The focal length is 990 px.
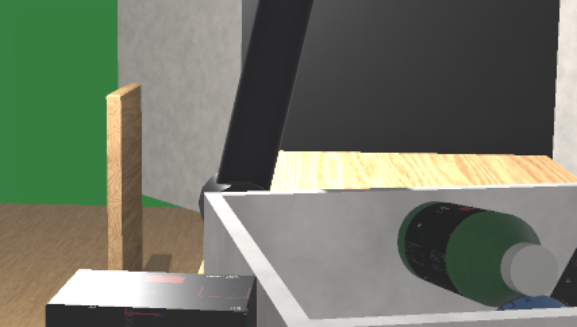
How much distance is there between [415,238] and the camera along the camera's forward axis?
695mm

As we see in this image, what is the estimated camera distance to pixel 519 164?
6.096 ft

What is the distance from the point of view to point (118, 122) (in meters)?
2.41

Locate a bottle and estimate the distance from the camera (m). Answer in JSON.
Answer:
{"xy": [476, 253], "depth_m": 0.615}

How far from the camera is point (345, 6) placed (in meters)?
1.91

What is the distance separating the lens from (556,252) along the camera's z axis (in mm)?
790

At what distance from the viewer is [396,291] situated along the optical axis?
76.7cm

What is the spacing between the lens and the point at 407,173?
1747 mm

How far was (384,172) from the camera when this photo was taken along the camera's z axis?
5.763 ft
